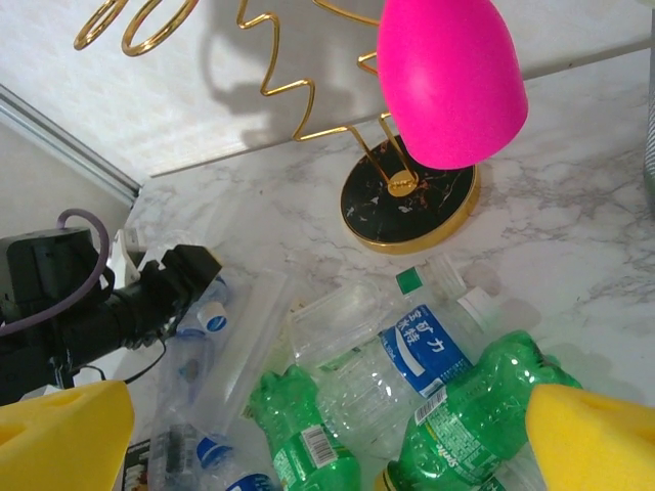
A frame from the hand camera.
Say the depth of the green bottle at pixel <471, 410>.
26 cm
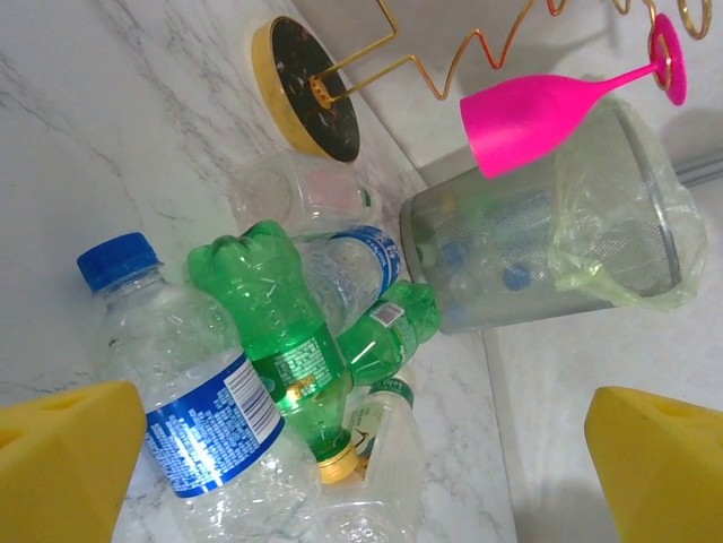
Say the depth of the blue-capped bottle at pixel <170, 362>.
18 cm
